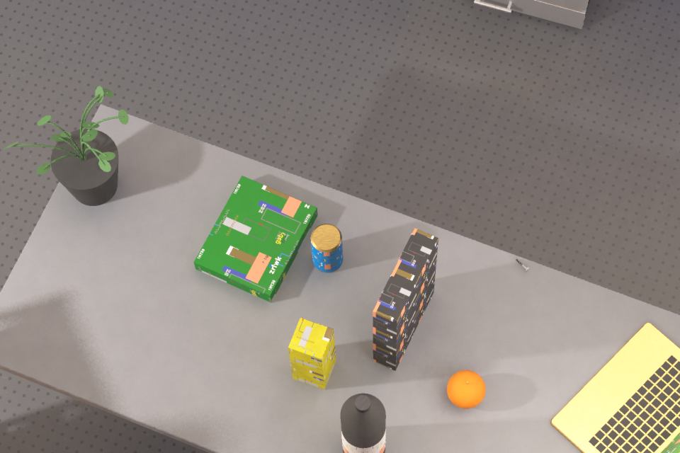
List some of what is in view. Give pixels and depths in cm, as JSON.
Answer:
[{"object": "box", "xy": [404, 299], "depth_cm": 307.1}]

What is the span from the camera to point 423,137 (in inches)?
168.59

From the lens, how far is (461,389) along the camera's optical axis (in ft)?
10.600

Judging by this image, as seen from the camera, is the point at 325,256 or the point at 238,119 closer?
the point at 325,256

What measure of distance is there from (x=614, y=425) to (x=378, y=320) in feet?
1.841

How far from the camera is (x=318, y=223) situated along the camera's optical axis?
3467mm

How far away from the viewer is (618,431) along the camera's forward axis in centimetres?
324.8

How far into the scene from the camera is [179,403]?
330.7 cm

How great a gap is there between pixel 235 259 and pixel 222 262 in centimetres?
3.0

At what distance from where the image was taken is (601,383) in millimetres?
3292

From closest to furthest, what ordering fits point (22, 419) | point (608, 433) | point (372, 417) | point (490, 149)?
point (372, 417)
point (608, 433)
point (22, 419)
point (490, 149)

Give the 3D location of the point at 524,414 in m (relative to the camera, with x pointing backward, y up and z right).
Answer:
(-3.281, -0.390, 0.383)

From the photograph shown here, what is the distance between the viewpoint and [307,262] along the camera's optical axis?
3.429m

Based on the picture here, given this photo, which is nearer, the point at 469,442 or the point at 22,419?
the point at 469,442

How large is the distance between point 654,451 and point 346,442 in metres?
0.641

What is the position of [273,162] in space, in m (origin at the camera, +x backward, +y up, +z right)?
(-4.262, 0.173, -0.180)

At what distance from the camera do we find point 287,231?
11.205 feet

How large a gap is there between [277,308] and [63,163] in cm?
55.5
